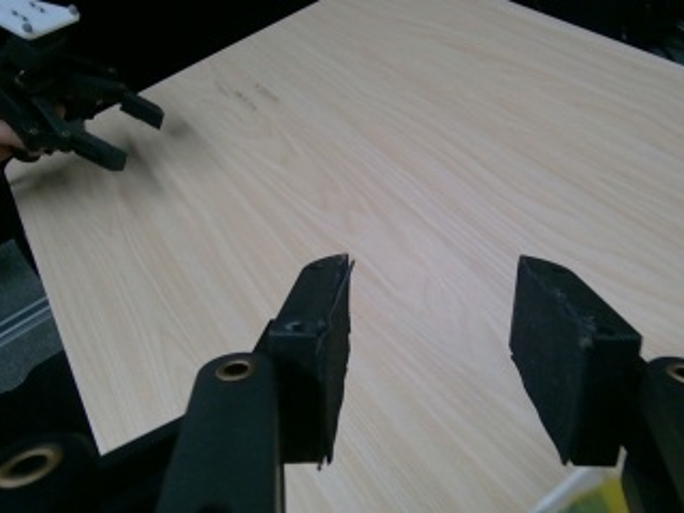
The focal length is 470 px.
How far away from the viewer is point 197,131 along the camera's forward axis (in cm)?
53.6

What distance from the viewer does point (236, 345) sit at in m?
0.355

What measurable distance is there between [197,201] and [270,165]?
78 mm

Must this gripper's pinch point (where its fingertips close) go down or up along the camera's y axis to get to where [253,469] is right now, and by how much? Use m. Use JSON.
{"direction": "down", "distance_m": 0.017}

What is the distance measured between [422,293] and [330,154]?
188 millimetres

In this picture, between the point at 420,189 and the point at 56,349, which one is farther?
the point at 56,349

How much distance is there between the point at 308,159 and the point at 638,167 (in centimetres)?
29.7

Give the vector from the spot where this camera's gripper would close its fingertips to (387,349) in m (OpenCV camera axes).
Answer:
(0.013, 0.058, 0.211)

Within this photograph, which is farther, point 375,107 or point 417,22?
point 417,22

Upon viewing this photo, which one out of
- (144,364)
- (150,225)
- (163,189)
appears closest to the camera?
(144,364)

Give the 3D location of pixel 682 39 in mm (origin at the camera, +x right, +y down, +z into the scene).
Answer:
(1145, -731, 1447)

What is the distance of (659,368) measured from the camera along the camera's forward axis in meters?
0.064

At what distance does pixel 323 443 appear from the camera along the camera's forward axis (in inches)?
3.00

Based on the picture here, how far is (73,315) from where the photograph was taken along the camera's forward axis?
41.1 cm

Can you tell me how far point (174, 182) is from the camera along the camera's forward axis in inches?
19.30

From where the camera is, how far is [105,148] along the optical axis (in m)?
0.429

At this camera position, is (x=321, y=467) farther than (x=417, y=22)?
No

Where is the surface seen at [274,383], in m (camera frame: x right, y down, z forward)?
(-0.009, 0.018, 0.067)

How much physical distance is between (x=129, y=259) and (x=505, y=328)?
1.084 ft

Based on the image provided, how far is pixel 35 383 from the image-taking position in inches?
19.35

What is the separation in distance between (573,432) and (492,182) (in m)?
0.346

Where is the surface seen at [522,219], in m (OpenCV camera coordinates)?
(0.146, -0.030, 0.362)

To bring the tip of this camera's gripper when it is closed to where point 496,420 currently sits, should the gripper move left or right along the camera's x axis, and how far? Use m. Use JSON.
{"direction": "right", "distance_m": 0.076}

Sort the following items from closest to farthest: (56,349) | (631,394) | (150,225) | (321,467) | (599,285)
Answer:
(631,394), (321,467), (599,285), (150,225), (56,349)

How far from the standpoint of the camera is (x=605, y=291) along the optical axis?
0.309 m

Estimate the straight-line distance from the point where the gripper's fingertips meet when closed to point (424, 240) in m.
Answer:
0.265
